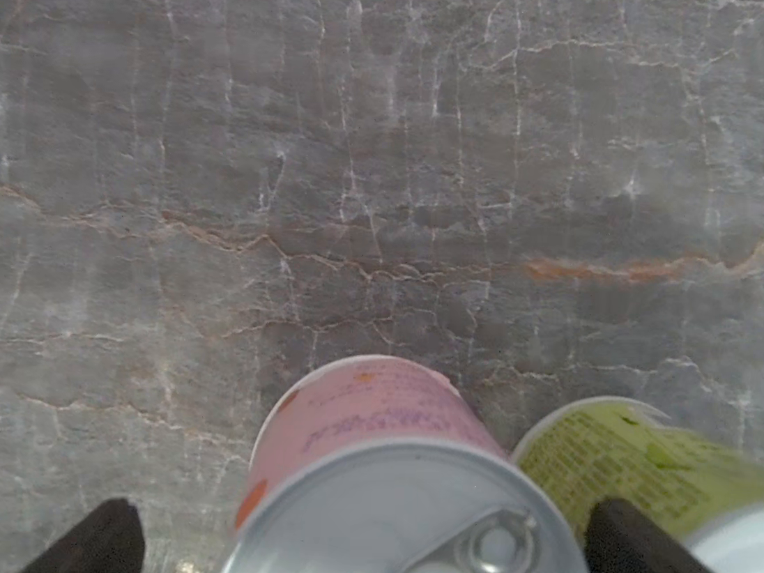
The lateral and vertical move bringing the gripper in line with the pink-label tin at (369,417) is 3 millimeters right and 18 millimeters up.
The range from the camera to the pink-label tin at (369,417) is 96 millimeters.
